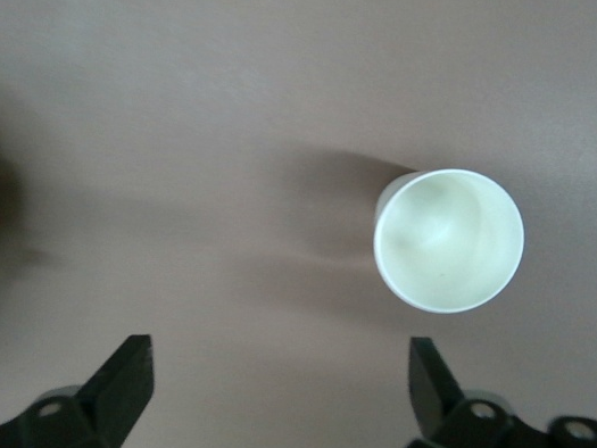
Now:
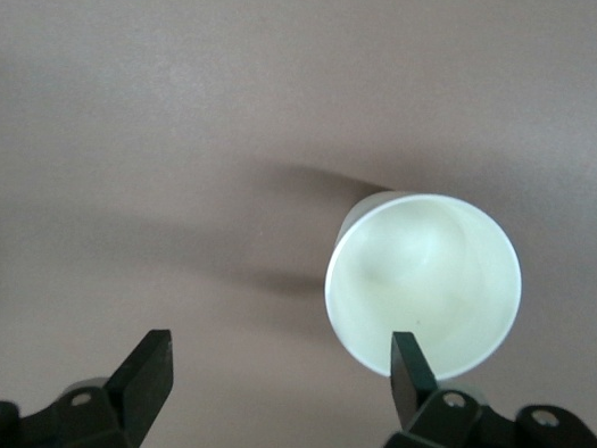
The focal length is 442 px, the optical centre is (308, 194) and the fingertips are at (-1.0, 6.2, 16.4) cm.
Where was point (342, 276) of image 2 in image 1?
[383, 241]
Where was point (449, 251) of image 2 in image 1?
[466, 219]
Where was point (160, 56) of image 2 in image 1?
[233, 61]
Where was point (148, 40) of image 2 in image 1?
[224, 48]
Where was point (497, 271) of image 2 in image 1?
[506, 231]
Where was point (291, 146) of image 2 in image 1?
[337, 135]
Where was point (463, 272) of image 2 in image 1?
[478, 234]
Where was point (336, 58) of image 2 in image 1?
[375, 63]
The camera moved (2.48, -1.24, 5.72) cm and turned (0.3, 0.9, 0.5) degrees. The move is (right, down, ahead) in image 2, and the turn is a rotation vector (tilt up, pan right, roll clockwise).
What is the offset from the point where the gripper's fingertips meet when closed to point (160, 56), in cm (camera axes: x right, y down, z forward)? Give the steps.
Match in image 1: (233, 61)
Lens distortion: small
With the camera's turn undone = (233, 61) rotated by (-0.3, -0.9, -0.5) degrees = (225, 64)
Shift in x = 225 - 160 = 65 px
Pixels from centre = 225 - 308 = -83 px
Depth = (focal length × move right - pixels from centre × move ahead) / shift = (442 × 2.48 - (-83) × 5.72) / 65 = (1096.16 - (-474.76)) / 65 = 1570.92 / 65 = 24.2 cm
Right of the camera = (x - centre x) × depth / focal length = (160 - 308) × 24.2 / 442 = -8.1 cm
Down from the camera = (y - centre y) × depth / focal length = (56 - 194) × 24.2 / 442 = -7.6 cm
Offset = (right, down, depth) - fingertips = (-8.1, -7.6, 24.2) - (-1.0, 6.2, 16.4) = (-7.1, -13.8, 7.8) cm
If I closed now, would that point be between the fingertips? no
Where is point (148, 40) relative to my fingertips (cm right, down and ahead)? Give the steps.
Match in image 1: (224, 48)
Lens distortion: small
With the camera's turn undone = (224, 48) rotated by (-0.3, -0.9, -0.5) degrees = (216, 51)
Shift in x = 216 - 148 = 68 px
Pixels from centre = 216 - 308 = -92 px
Depth = (focal length × move right - pixels from centre × move ahead) / shift = (442 × 2.48 - (-92) × 5.72) / 68 = (1096.16 - (-526.24)) / 68 = 1622.4 / 68 = 23.9 cm
Right of the camera ≈ -8.8 cm
Down from the camera ≈ -8.5 cm
Offset = (right, down, depth) - fingertips = (-8.8, -8.5, 23.9) - (-1.0, 6.2, 16.4) = (-7.8, -14.7, 7.5) cm
If I closed now, would that point be between the fingertips? no
